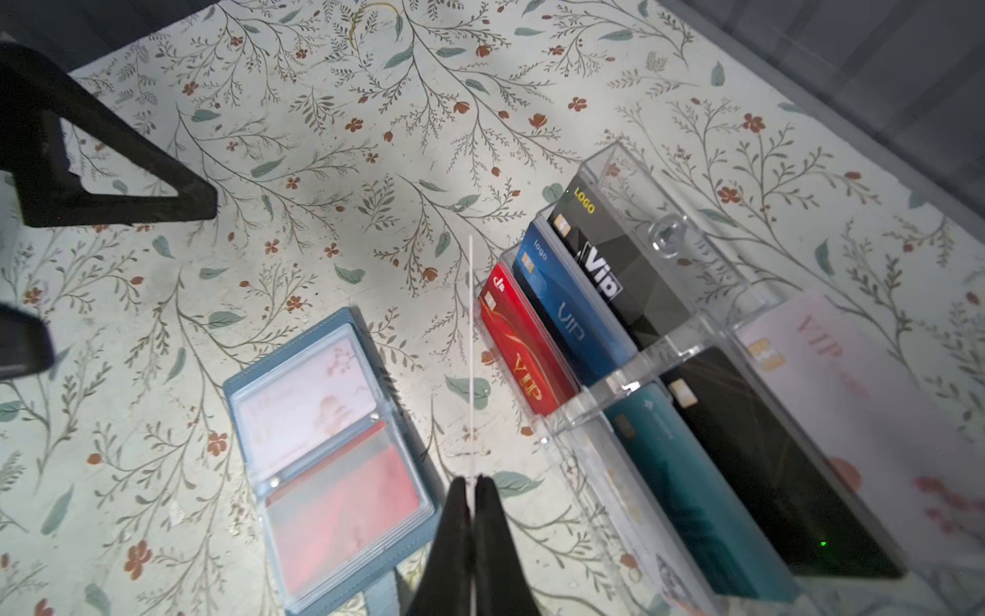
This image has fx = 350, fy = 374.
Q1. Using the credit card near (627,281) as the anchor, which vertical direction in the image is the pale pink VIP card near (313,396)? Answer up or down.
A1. Down.

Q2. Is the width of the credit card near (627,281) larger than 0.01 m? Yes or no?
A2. Yes.

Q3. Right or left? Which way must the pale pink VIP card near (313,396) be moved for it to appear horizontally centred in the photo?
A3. Right.

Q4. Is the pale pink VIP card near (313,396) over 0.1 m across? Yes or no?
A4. No.

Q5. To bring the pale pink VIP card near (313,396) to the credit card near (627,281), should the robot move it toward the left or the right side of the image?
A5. Right.

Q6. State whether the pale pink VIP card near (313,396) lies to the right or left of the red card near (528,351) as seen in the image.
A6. Left.

